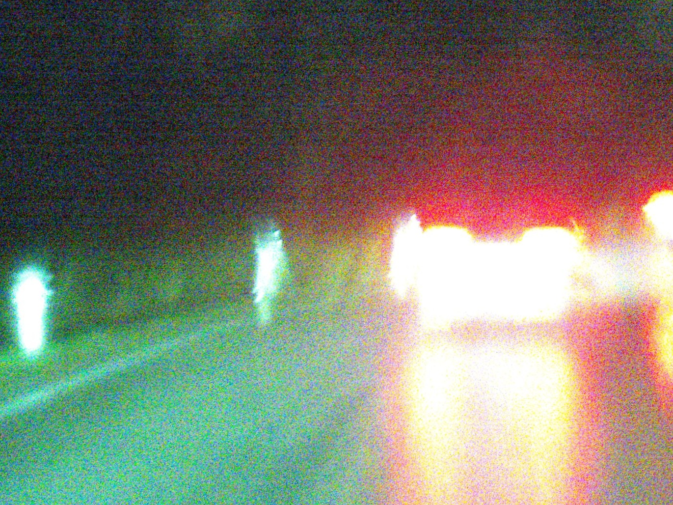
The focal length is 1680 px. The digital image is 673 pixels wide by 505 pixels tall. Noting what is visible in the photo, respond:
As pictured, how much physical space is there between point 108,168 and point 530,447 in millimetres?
20344

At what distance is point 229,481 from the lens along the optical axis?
914cm

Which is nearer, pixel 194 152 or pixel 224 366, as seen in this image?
pixel 224 366

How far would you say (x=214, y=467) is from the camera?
952 cm

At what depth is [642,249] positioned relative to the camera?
41495mm

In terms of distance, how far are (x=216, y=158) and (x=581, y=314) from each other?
51.8ft

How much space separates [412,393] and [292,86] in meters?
29.6

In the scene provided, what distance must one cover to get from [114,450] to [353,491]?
74.6 inches

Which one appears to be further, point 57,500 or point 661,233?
point 661,233

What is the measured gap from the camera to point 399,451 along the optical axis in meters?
10.2

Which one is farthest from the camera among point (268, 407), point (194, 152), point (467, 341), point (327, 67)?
point (327, 67)

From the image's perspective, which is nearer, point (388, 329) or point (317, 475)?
point (317, 475)

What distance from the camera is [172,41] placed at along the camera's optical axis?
99.2 ft

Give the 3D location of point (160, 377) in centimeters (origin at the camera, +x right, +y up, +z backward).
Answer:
(-144, -101, -1379)

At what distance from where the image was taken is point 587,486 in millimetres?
9308

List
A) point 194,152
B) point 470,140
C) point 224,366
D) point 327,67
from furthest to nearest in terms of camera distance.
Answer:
point 470,140 > point 327,67 > point 194,152 > point 224,366

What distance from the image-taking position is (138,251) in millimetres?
28844

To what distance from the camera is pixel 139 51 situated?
3006 cm

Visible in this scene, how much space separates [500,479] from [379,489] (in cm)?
72

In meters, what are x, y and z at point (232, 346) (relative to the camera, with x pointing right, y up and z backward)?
(-1.01, -0.90, -16.32)

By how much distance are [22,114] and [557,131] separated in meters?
30.1

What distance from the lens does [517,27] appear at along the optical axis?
4527 centimetres

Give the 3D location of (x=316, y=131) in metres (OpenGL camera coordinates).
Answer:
(-0.48, 2.96, -41.71)
